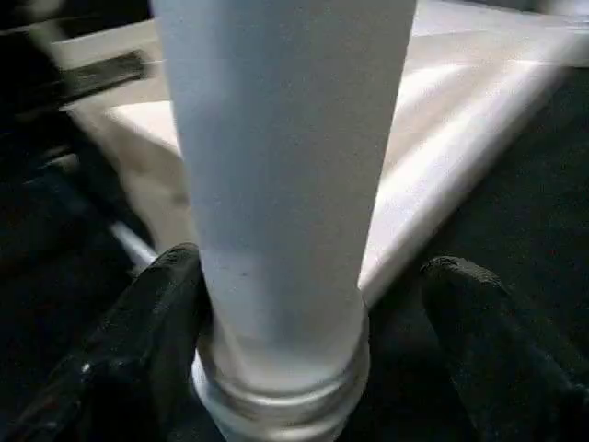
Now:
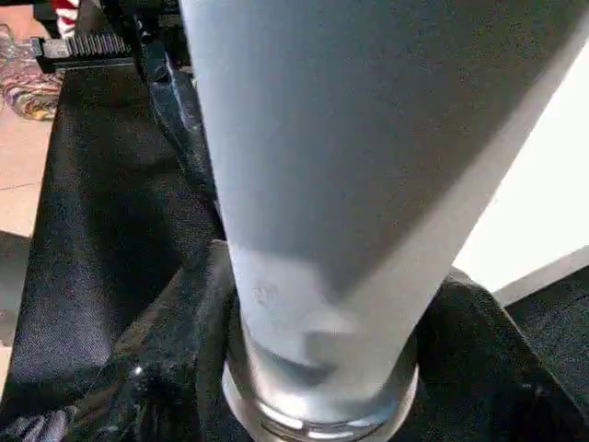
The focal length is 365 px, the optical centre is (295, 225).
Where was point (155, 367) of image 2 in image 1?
on the gripper
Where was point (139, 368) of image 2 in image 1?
on the gripper
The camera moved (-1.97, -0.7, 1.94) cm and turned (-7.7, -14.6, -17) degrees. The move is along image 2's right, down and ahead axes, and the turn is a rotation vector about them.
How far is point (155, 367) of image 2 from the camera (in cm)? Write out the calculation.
Same point in image 1: it moves with the camera, so can't triangulate
Depth by eye ≈ 6.0 cm
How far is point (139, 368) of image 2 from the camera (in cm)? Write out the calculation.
Same point in image 1: it moves with the camera, so can't triangulate
Depth by eye ≈ 6.0 cm
